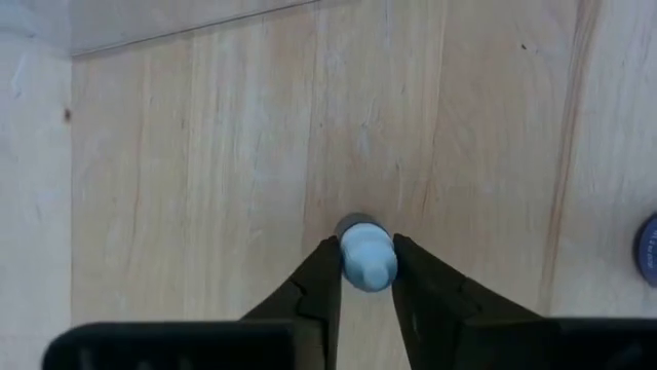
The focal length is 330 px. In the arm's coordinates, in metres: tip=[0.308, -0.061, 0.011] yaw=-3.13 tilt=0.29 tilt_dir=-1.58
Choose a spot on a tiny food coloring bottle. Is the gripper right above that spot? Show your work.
Tiny food coloring bottle: at (365, 255)
Going straight down, the gripper lands at: (362, 246)
Offset right in the image ≈ -0.001 m
Offset up in the image ≈ 0.001 m
Image right, in the arm's axes = (cos(yaw), sin(yaw)) = (cos(-3.13), sin(-3.13)) = (-1.000, -0.012)
Image up, in the arm's axes = (-sin(yaw), cos(yaw)) = (0.012, -1.000)
Move = offset right × image right + offset up × image up = -0.001 × (-1.000, -0.012) + 0.001 × (0.012, -1.000) = (0.001, -0.001) m
New position = tip + move = (0.308, -0.061) + (0.001, -0.001) = (0.309, -0.062) m
Length of the move = √(0.001² + (-0.001)²) = 0.001 m
Lined up (within 0.02 m)? 0.001 < 0.02, so yes
